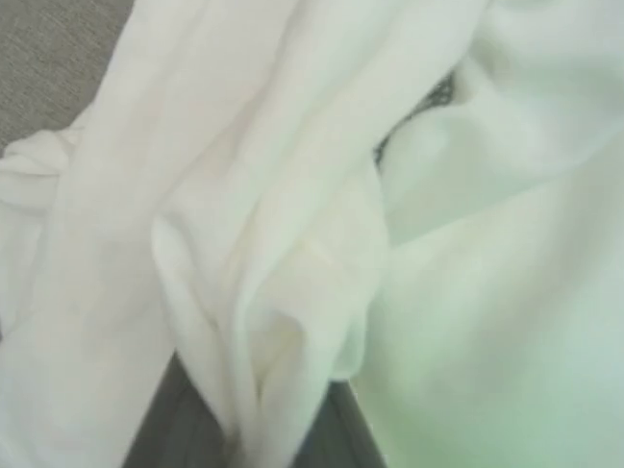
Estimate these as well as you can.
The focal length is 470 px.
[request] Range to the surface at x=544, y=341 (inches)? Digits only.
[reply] 5.1
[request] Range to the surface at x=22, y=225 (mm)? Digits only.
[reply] 133
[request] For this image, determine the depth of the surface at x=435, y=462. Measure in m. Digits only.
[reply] 0.132
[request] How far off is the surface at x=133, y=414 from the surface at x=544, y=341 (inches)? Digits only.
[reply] 4.3
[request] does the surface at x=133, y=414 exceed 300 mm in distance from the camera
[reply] no
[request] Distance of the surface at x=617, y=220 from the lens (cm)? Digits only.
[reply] 12.8
